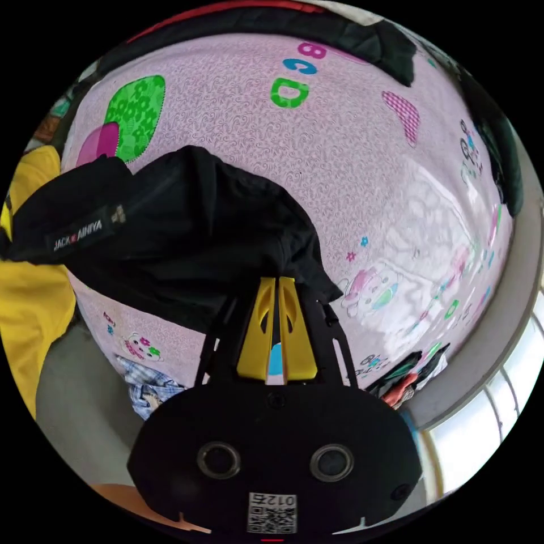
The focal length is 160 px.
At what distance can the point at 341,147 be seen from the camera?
0.357 feet

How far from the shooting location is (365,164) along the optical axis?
4.56 inches

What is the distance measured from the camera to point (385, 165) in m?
0.115
